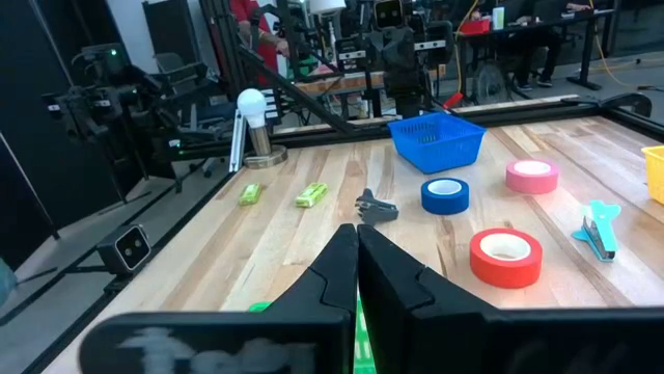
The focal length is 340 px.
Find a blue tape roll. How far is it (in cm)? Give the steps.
Position in the image: (446, 192)
Edges: (421, 196), (469, 196)
Size in the image = 469 − 421 = 48 px
Physical size ≈ 5.9 cm
Depth = focal length × physical size ÷ size in the image = 340 × 5.9 ÷ 48 = 41.8 cm
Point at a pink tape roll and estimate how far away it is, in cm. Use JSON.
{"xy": [531, 172], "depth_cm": 44.1}
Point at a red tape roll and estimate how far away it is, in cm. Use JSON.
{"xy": [505, 250], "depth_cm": 32.4}
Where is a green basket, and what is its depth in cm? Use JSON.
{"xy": [363, 357], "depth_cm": 25.6}
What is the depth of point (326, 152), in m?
0.721
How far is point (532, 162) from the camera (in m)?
0.465
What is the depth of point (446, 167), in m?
0.531
